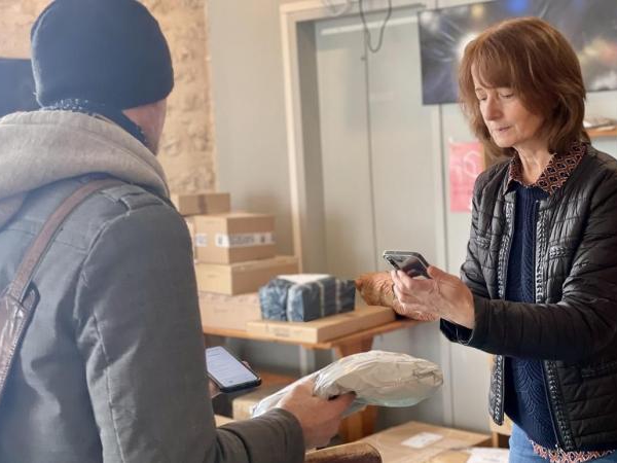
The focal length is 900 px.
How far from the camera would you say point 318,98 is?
482cm

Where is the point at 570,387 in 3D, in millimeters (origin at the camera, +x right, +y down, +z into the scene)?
(517, 308, 1782)

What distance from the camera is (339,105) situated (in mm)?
4737

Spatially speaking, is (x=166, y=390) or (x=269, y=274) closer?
(x=166, y=390)

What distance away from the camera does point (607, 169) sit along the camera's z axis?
1.79m

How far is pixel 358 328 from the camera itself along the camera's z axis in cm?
406

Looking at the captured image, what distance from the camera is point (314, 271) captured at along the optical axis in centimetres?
484

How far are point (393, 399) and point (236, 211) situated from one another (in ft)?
11.3

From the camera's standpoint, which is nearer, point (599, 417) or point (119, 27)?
point (119, 27)

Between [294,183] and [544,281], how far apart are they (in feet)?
10.00

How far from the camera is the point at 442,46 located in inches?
159

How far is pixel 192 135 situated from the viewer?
525 cm

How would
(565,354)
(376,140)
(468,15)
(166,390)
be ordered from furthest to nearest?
(376,140) > (468,15) > (565,354) > (166,390)

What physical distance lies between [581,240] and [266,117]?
3.27m

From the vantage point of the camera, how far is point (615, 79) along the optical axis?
354 centimetres

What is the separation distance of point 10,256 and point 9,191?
84mm

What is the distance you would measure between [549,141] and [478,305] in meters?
0.42

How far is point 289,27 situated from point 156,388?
3.82 meters

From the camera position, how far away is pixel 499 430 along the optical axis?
3.88 m

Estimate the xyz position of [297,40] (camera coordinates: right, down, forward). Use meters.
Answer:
(-0.06, -0.99, 4.72)

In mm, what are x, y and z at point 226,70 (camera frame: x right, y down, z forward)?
(-456, -898, 5055)

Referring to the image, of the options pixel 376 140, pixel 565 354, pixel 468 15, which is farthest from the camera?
pixel 376 140

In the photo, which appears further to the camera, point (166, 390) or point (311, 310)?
point (311, 310)
